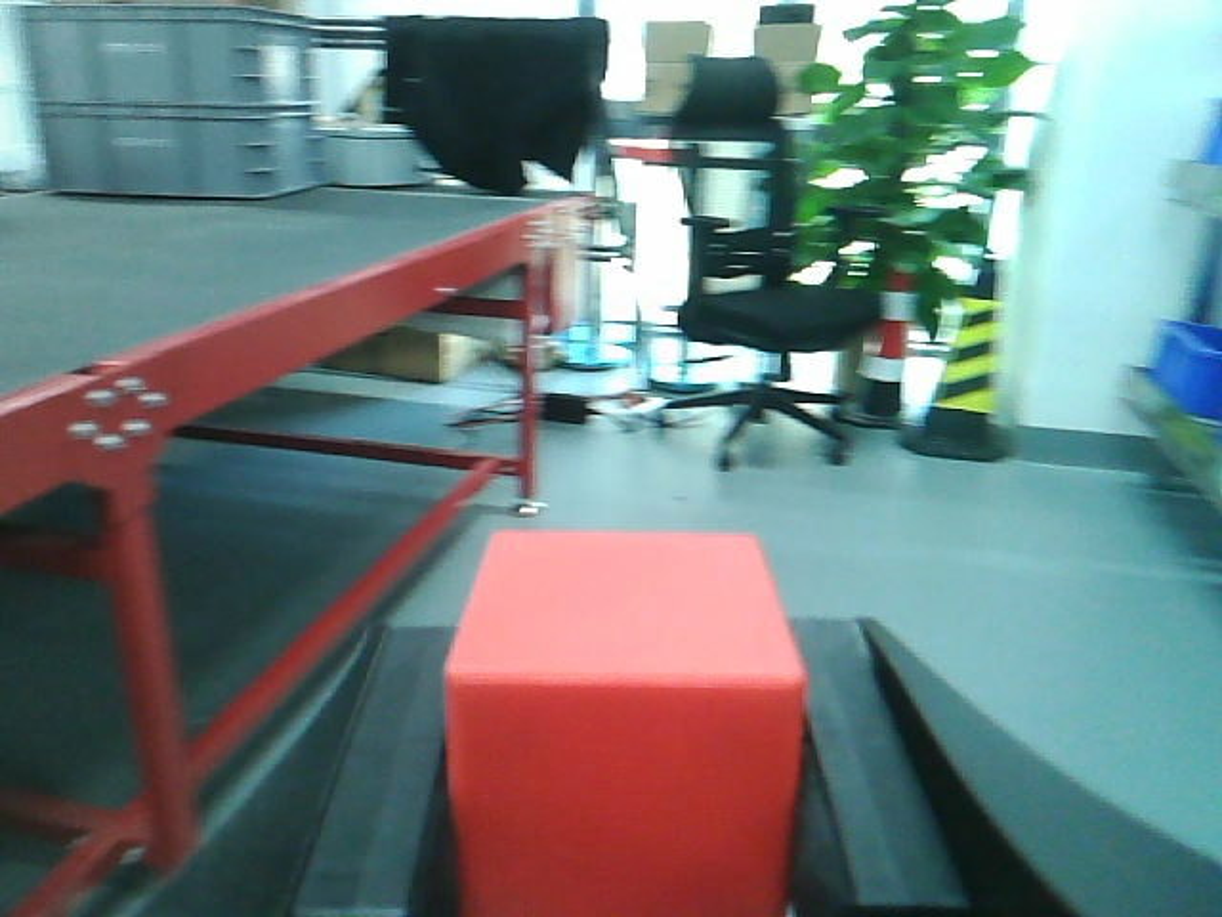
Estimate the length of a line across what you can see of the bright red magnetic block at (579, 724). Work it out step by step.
Physical size ≈ 3.2 cm
Edges: (447, 724), (802, 724)
Size in pixels = 802 - 447 = 355 px
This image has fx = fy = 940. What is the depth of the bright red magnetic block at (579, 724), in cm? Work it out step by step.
Distance from the camera = focal length · physical size / size in pixels = 940 · 3.2 / 355 = 8.5 cm
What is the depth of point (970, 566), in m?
2.060
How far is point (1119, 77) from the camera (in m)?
2.449
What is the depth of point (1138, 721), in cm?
154.6
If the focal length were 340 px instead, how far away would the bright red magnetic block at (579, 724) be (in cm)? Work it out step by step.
Distance from the camera = focal length · physical size / size in pixels = 340 · 3.2 / 355 = 3.1 cm
